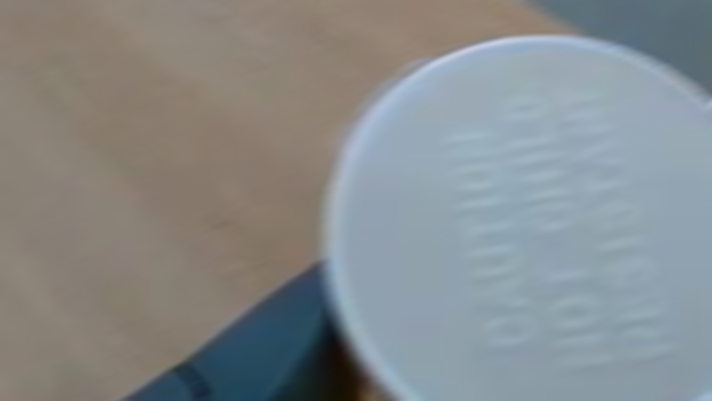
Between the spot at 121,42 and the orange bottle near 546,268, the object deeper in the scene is the spot at 121,42.
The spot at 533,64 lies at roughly nine centimetres from the camera.
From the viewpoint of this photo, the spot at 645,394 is seven centimetres away.
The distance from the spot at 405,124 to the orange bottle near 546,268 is two centimetres.
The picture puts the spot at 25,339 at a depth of sixteen centimetres.
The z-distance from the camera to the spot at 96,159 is seventeen centimetres.
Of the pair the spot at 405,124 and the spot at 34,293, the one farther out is the spot at 34,293.
